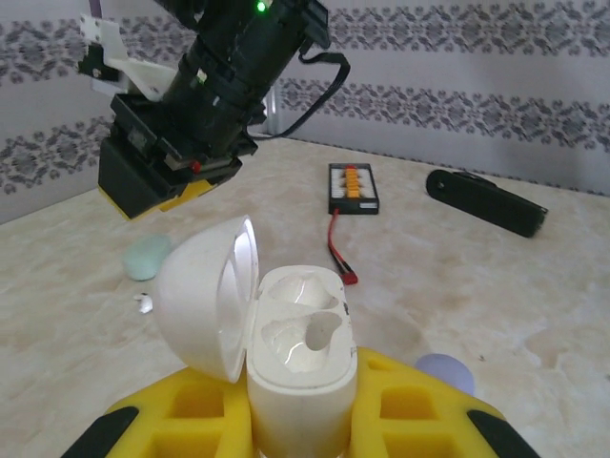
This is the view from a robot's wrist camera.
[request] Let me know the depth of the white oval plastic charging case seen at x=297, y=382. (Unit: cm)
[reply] 6.1 cm
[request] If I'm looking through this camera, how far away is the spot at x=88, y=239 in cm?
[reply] 46.5 cm
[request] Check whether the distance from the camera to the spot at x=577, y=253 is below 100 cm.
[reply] yes
